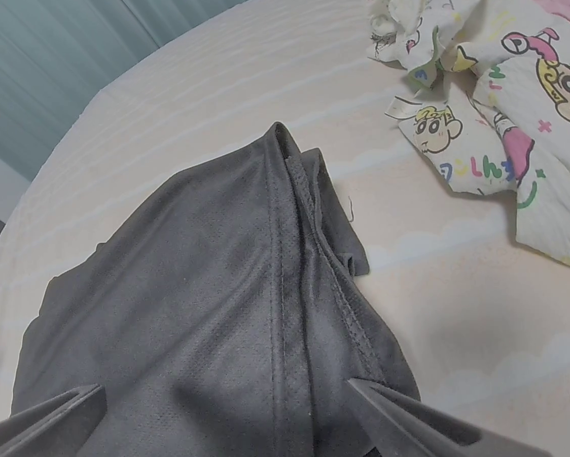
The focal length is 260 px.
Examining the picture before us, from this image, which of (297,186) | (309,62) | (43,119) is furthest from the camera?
(43,119)

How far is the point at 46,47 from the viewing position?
0.950m

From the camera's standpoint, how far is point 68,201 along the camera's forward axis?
0.354m

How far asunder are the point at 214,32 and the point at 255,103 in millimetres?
579

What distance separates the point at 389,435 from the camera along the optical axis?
64mm

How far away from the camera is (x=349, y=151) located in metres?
0.204

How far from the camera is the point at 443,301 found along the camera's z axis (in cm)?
12.6

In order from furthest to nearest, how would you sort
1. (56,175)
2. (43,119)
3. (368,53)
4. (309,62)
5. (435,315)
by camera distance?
(43,119) > (56,175) > (309,62) > (368,53) > (435,315)

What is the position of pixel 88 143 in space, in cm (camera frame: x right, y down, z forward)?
(-45.4, -21.8, 50.2)

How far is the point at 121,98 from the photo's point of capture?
0.631 meters

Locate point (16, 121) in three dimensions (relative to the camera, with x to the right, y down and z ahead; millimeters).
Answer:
(-1835, -855, 1193)

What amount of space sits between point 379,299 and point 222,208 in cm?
9.9

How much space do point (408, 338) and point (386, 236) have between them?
0.193ft

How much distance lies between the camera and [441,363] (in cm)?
10.9

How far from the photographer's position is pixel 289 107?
26.6 cm

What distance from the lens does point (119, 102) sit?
2.000 ft

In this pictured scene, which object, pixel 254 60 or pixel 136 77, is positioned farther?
pixel 136 77

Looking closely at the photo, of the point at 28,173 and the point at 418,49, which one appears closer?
the point at 418,49

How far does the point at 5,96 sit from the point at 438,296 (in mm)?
2300

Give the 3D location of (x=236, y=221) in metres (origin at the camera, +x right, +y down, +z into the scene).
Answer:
(-0.027, -0.004, 0.144)

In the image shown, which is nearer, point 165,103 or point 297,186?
point 297,186

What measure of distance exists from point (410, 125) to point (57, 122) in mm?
2113

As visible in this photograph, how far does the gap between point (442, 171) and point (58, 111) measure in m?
2.090
